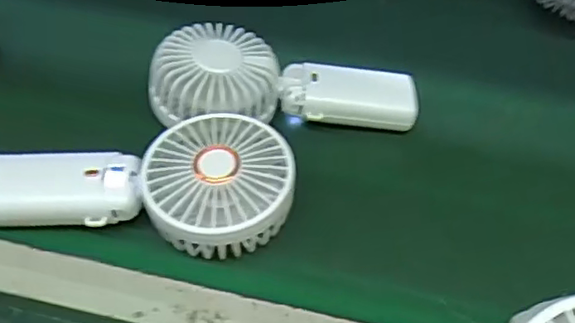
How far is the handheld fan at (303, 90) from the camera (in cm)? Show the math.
Edges: (147, 81), (415, 85)
True span ≈ 18.9 cm
Span in the image = √((415 - 147)² + (85 - 81)²) = 268 px
Focal length ≈ 610 px
Distance = focal length · true span / span in the image = 610 · 18.9 / 268 = 43.0 cm
